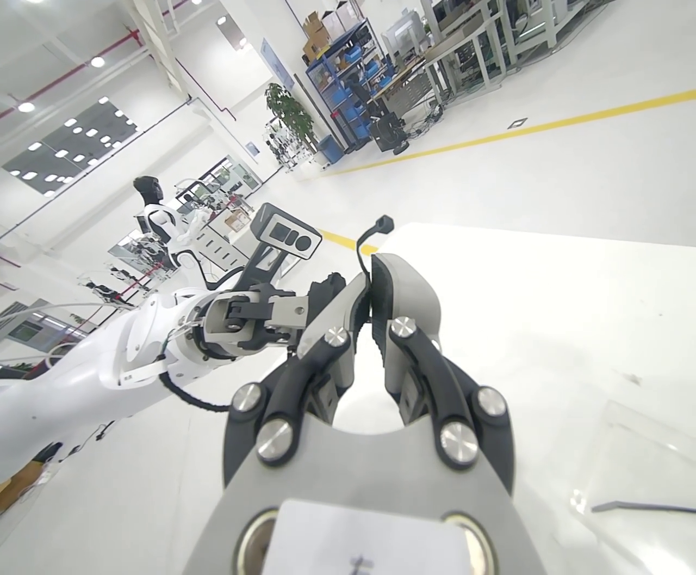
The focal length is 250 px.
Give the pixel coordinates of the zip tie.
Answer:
[384, 222]

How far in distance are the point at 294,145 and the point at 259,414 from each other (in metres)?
6.404

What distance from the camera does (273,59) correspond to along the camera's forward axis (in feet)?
13.745

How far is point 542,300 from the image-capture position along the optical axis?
13.27 inches

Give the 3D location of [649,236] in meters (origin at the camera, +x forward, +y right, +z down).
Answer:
(0.968, 1.123, -0.130)

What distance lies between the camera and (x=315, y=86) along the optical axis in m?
4.280

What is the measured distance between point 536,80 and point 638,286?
3.214 metres

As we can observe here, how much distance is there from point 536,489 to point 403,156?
137.83 inches

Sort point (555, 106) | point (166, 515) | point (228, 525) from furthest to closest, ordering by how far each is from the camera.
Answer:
point (555, 106) → point (166, 515) → point (228, 525)

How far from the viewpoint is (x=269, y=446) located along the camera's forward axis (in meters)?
0.056

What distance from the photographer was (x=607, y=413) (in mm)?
231

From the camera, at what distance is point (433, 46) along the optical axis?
3057 millimetres

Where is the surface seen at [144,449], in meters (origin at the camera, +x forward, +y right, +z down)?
(1.988, -1.849, 1.483)

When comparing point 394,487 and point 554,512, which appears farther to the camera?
point 554,512

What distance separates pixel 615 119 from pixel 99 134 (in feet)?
25.089

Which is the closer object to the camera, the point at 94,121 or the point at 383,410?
the point at 383,410

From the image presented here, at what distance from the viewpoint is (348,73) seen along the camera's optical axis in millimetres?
3919

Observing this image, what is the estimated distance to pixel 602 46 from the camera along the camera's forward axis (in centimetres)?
214.5
